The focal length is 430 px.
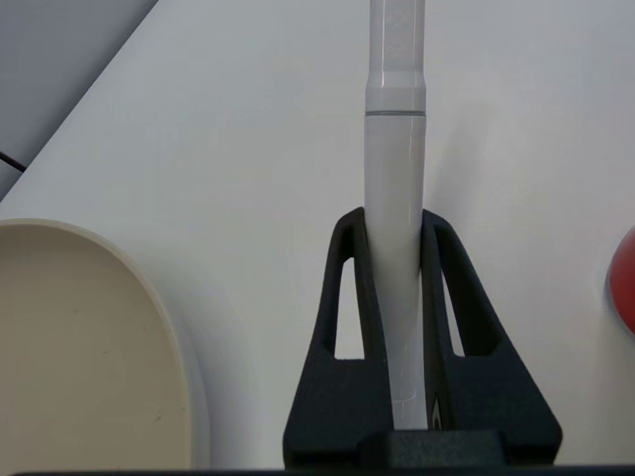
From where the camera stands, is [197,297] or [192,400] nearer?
[192,400]

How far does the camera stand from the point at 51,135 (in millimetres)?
295

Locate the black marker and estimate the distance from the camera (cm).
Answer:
(394, 164), 10.9 cm

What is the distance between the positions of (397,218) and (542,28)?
0.581ft

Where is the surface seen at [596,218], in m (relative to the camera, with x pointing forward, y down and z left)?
(0.165, -0.008, -0.116)

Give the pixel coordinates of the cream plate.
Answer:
(152, 311)

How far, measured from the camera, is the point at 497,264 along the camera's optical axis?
0.171 metres

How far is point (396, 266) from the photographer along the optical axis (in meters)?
0.117

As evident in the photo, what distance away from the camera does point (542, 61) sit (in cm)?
20.6

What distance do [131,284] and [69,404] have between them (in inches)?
2.37

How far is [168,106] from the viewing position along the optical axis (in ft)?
0.904

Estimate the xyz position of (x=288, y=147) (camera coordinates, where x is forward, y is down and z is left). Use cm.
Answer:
(23.2, -4.9, 1.5)

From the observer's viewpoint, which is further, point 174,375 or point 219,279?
point 219,279

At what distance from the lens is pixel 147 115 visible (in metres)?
0.277

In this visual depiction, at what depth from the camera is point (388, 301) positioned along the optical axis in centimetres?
12.0

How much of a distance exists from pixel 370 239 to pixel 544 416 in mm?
64

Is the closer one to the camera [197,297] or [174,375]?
[174,375]

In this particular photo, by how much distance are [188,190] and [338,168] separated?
0.084 meters

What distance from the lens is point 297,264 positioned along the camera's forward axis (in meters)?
0.200
